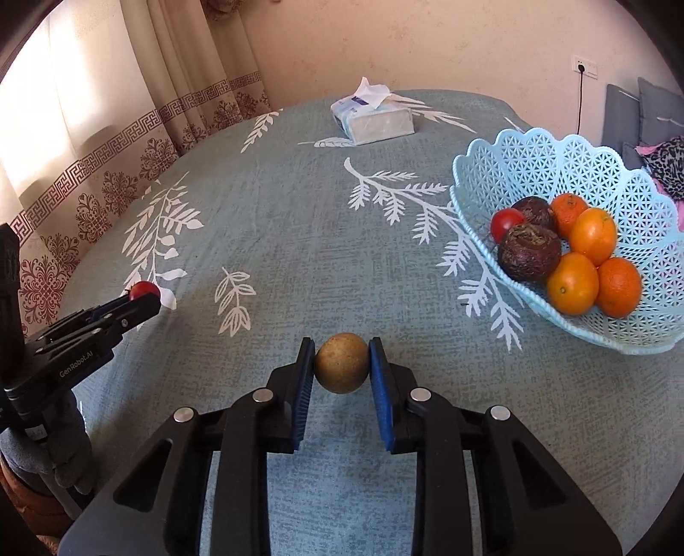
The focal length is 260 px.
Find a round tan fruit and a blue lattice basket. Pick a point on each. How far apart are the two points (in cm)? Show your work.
Round tan fruit: at (342, 362), depth ≈ 10.7 cm
Blue lattice basket: at (535, 163), depth ≈ 17.6 cm
Gap across the image ≈ 23.1 cm
Depth gap = 17.6 - 10.7 = 6.9 cm
Total distance = sqrt(gap across the image^2 + depth gap^2) = sqrt(23.1^2 + 6.9^2) = 24.1 cm
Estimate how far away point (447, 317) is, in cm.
14.7
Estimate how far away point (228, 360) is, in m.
0.160
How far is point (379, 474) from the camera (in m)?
0.097
